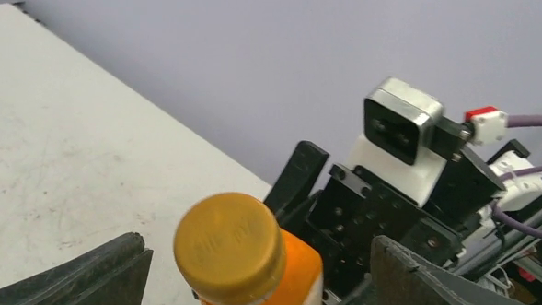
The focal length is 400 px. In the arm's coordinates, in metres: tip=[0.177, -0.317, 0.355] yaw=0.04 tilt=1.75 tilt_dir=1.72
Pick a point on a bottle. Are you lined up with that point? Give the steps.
Bottle: at (251, 270)
Where the gripper would land if lowered vertically: below the picture
Offset right in the picture ≈ -0.005 m
Offset up in the picture ≈ -0.022 m, ignoring height (the point only appears above the landing spot because of the viewpoint)
Picture right, in the arm's axes = (cos(yaw), sin(yaw)) = (cos(0.04), sin(0.04)) = (0.999, 0.040)
Picture up, in the arm's axes = (-sin(yaw), cos(yaw)) = (-0.040, 0.999)
Move = offset right × picture right + offset up × picture up = -0.005 × (0.999, 0.040) + (-0.022) × (-0.040, 0.999) = (-0.004, -0.022) m
Goal = tip + move = (0.177, -0.317) + (-0.004, -0.022) = (0.173, -0.339) m
Length of the move = √((-0.004)² + (-0.022)²) = 0.022 m
Lined up (within 0.02 m)? 0.022 ≥ 0.02, so no
